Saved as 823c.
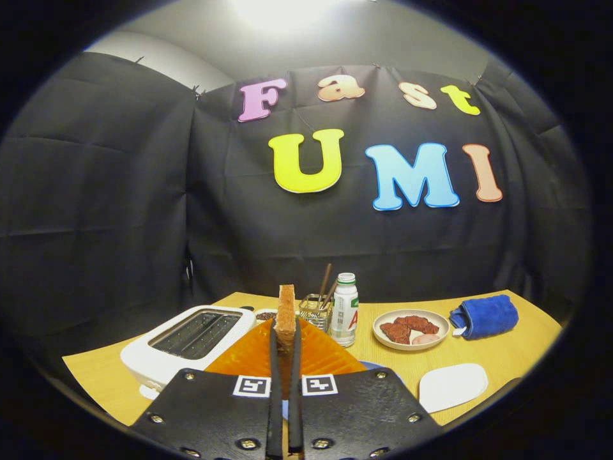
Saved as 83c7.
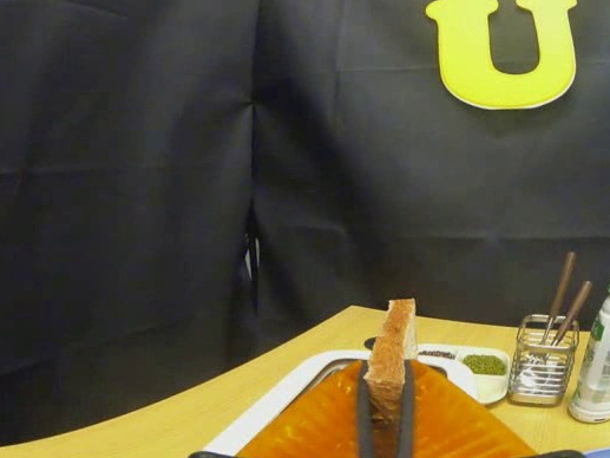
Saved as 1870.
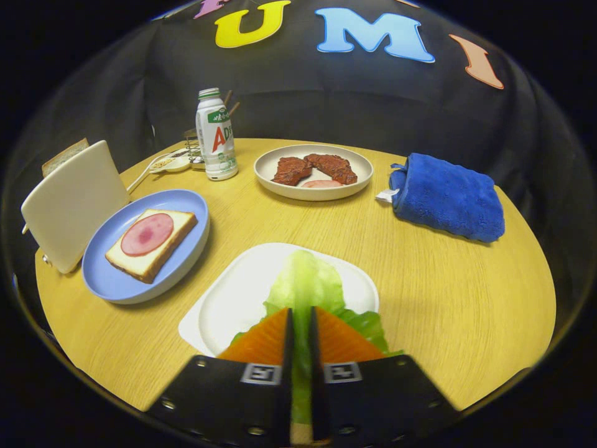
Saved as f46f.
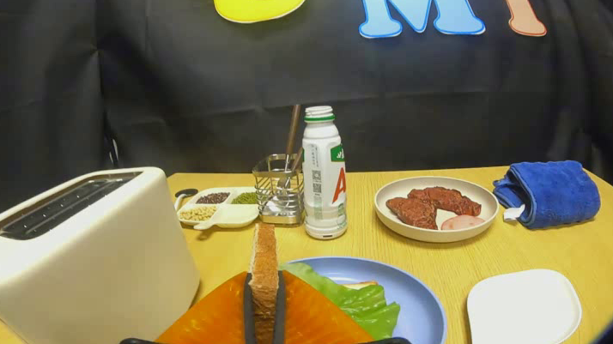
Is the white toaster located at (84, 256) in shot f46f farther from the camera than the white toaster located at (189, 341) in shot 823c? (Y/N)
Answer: N
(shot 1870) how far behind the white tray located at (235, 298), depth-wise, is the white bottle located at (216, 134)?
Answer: 139 mm
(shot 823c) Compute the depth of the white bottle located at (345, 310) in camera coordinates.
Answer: 409 mm
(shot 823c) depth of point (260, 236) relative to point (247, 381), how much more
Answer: 769 mm
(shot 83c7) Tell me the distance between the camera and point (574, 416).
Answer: 310 mm
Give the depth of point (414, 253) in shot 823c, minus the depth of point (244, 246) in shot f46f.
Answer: 321 mm
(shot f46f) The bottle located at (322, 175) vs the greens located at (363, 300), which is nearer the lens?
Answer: the greens
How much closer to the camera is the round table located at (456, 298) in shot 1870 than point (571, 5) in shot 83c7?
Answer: 357 mm
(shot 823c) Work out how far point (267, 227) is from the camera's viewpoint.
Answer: 823 mm
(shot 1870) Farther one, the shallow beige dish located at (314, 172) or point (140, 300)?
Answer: the shallow beige dish located at (314, 172)
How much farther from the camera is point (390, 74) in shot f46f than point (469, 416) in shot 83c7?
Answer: 559 mm
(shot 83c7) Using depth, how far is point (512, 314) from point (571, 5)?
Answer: 744 mm
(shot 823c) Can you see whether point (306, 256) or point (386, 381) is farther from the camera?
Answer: point (306, 256)
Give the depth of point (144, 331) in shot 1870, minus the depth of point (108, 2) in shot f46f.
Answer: -491 mm
